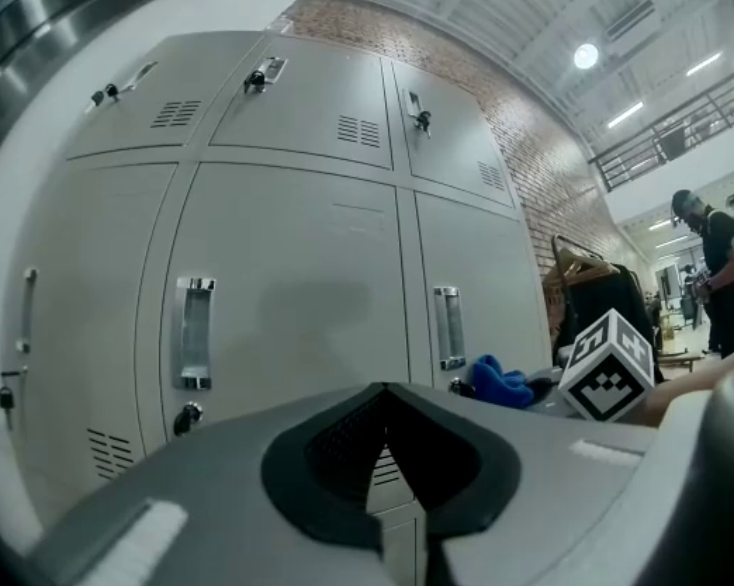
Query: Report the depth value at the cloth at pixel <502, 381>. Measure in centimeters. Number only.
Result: 21.0
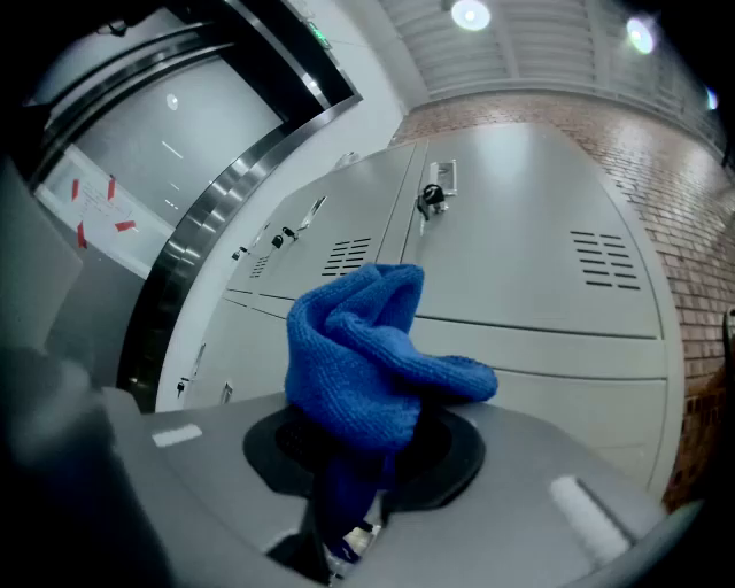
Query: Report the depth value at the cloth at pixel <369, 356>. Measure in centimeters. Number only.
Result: 6.5
